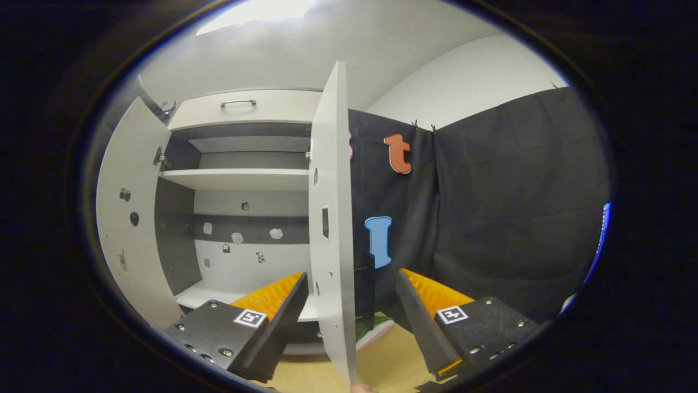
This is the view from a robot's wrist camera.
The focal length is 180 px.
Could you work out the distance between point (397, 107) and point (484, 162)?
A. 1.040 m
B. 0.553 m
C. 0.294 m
A
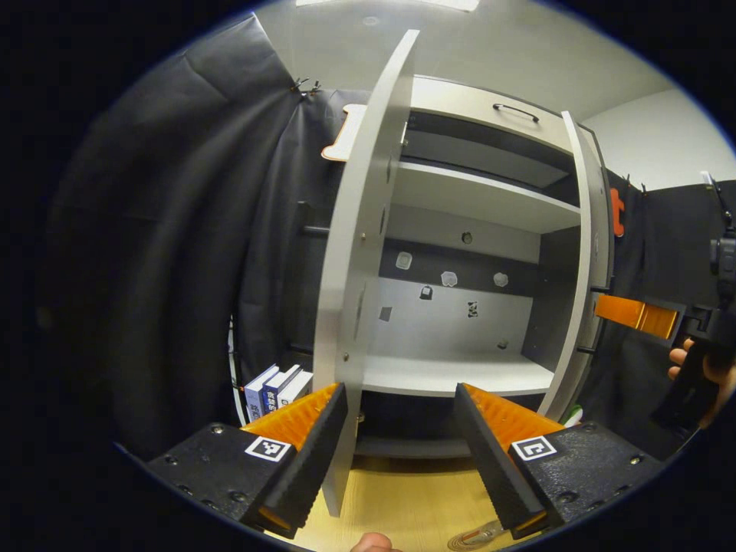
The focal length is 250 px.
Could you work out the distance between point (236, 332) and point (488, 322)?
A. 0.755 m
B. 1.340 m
A
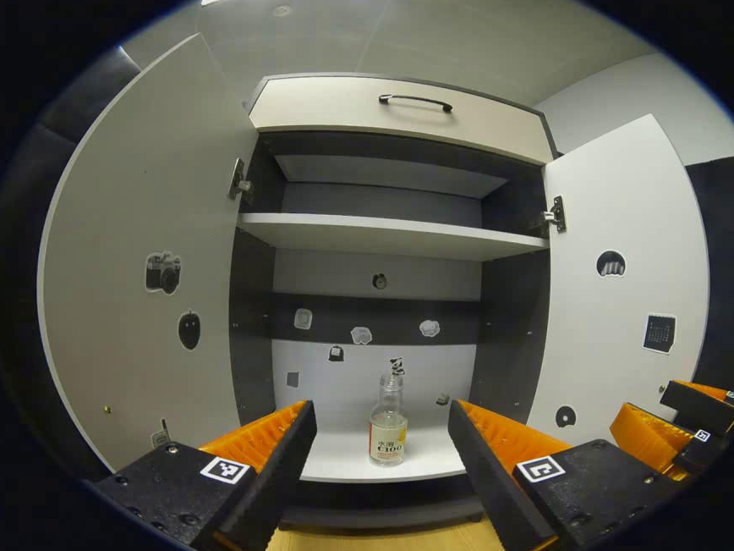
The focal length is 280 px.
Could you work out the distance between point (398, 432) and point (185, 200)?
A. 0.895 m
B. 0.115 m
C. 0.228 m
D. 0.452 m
D
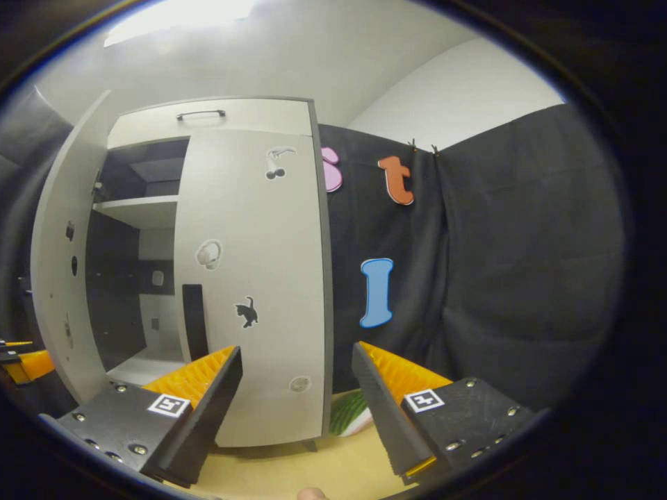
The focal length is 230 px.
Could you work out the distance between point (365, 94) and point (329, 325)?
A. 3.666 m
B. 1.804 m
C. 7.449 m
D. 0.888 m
B
